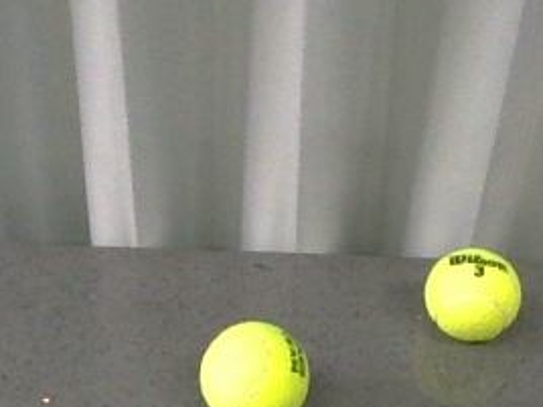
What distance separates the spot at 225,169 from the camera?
69.6 centimetres.
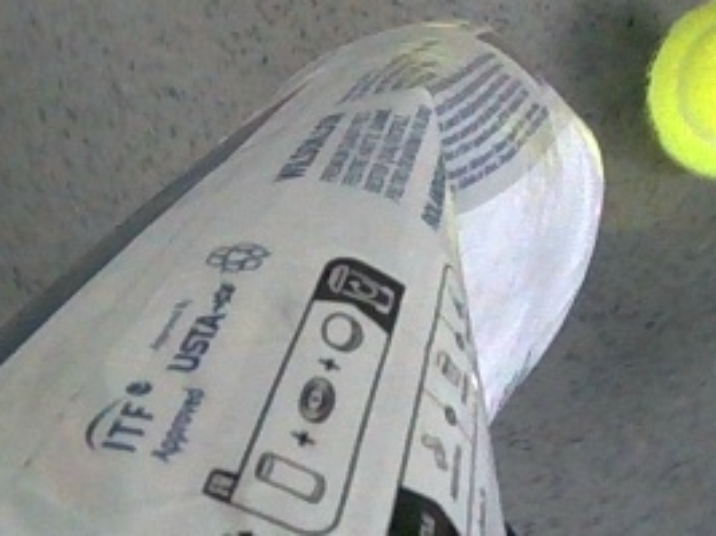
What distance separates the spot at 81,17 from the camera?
33.7 centimetres.
